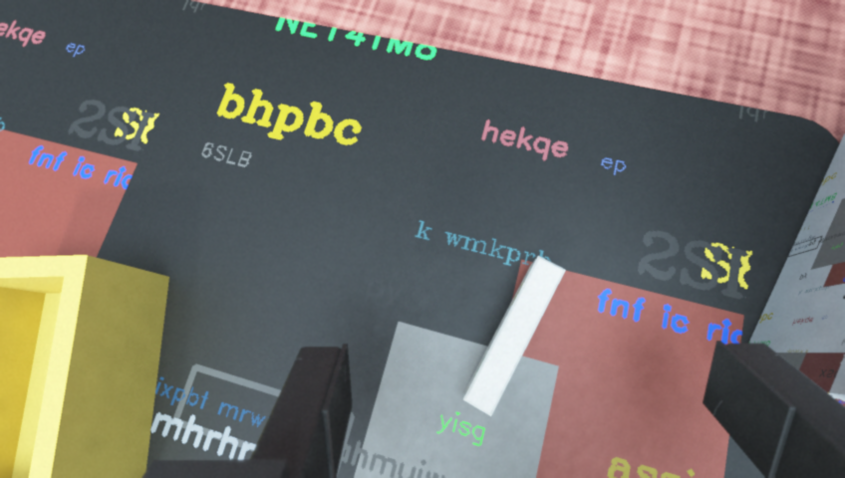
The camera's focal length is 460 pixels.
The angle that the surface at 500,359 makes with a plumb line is 90°.
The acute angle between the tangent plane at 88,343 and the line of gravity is 0°.
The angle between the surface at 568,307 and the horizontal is 0°.
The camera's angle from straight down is 15°.
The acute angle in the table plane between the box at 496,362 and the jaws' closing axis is 60°.
